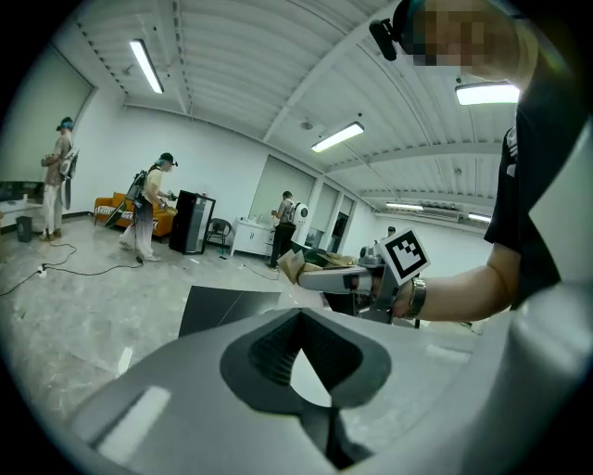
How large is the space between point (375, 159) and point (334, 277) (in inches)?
121.16

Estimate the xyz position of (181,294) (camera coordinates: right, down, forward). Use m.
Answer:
(-1.193, 0.566, 1.126)

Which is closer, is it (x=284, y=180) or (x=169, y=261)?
(x=169, y=261)

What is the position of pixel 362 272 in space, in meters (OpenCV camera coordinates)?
(0.089, 0.046, 0.180)

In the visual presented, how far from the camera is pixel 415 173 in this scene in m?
2.258

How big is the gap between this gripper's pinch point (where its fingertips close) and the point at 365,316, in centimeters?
13.0

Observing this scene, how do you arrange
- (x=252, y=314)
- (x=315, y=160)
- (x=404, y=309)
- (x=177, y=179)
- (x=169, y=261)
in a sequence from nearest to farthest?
(x=404, y=309) → (x=252, y=314) → (x=169, y=261) → (x=177, y=179) → (x=315, y=160)

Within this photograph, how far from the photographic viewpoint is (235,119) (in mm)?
2334

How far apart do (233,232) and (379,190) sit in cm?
431.4

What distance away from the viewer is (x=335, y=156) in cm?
295.3

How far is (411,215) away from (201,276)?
18.699ft

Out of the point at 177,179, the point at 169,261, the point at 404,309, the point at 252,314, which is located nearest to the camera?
the point at 404,309

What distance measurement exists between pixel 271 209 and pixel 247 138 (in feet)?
6.043

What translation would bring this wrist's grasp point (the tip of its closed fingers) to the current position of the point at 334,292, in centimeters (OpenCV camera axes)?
(4.1, 2.0, 7.2)

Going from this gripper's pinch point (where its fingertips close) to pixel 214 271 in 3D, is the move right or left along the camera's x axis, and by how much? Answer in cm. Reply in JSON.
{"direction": "left", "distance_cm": 125.9}

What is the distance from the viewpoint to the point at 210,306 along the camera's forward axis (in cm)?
29.9

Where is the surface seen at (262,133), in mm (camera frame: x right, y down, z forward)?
(-809, -2426, 2698)

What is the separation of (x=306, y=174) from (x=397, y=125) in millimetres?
2626

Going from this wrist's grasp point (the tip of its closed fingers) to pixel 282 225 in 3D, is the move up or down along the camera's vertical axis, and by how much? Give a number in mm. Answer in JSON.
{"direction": "up", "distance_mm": 313}

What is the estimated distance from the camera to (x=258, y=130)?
2637 millimetres

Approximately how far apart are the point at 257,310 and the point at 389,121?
2591 millimetres

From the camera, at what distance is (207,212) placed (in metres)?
2.186

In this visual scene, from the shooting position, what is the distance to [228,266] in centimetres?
223.0

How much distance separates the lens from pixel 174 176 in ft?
7.385

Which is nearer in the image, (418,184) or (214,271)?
(214,271)

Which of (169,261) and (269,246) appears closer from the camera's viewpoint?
(169,261)

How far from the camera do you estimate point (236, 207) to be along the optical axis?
10.012ft
